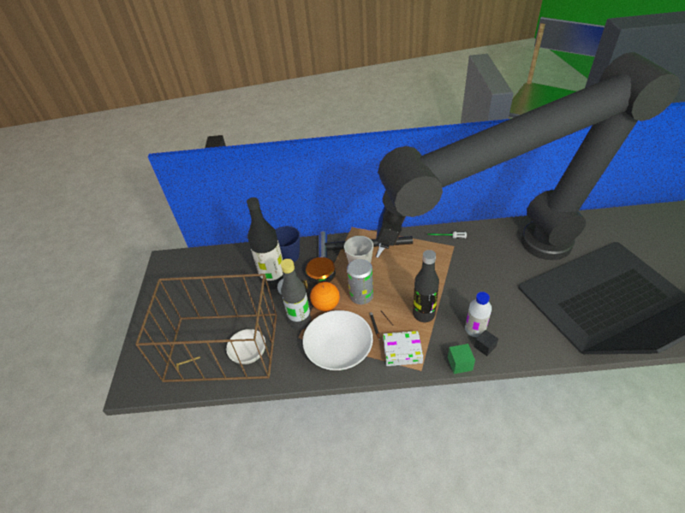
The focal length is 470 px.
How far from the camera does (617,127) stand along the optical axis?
1.090 m

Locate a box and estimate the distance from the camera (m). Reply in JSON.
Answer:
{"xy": [402, 348], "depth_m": 1.148}

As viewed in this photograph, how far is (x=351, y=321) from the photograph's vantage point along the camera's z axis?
122.1 centimetres

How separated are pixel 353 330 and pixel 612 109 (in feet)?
2.602

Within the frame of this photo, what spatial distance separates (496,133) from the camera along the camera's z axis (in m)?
1.011

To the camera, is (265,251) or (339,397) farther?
(339,397)

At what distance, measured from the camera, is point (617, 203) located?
1846mm

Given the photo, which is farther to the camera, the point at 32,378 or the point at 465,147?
the point at 32,378

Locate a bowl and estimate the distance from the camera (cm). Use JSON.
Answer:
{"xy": [246, 347], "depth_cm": 121.4}

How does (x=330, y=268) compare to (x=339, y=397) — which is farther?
(x=339, y=397)

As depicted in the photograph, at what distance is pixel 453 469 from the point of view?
1829 millimetres

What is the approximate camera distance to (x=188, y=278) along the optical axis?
45.93 inches

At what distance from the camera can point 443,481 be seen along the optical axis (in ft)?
5.909

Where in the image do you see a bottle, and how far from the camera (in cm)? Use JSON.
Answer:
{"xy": [264, 245], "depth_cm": 122.0}

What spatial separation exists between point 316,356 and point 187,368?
334 mm

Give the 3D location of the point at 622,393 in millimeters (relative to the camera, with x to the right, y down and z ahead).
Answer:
(1199, 588, 1991)

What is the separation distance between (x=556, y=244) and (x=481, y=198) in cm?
51.5

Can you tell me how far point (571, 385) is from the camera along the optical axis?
203.3cm

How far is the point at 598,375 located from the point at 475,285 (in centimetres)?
115.4

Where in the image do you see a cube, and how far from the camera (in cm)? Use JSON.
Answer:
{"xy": [461, 358], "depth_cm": 109.9}

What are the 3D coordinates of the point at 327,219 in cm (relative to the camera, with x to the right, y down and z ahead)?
(-5.8, -14.5, 181.3)
